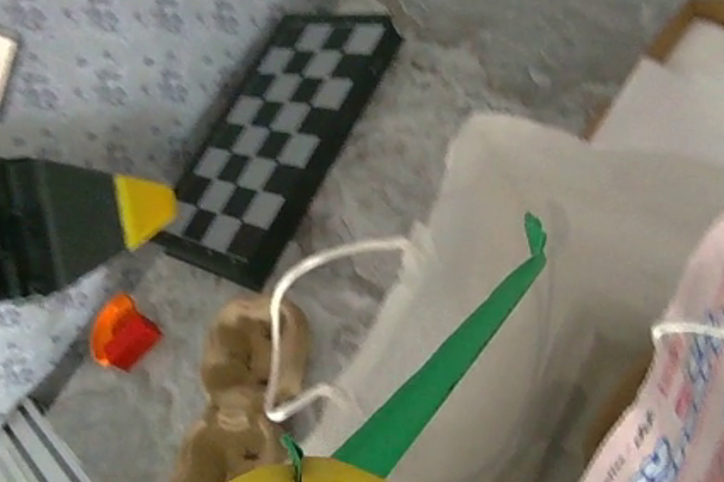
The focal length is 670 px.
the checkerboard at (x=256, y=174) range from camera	0.763 metres
